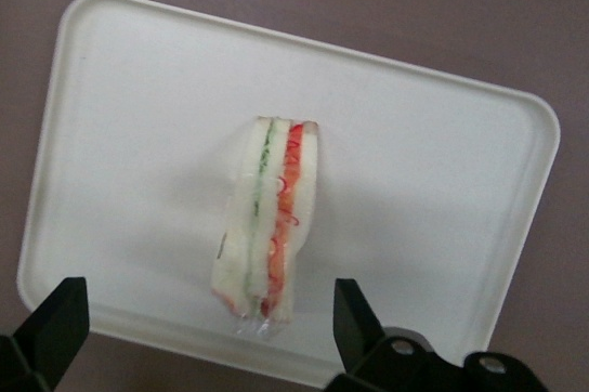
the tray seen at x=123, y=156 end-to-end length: 38.5cm
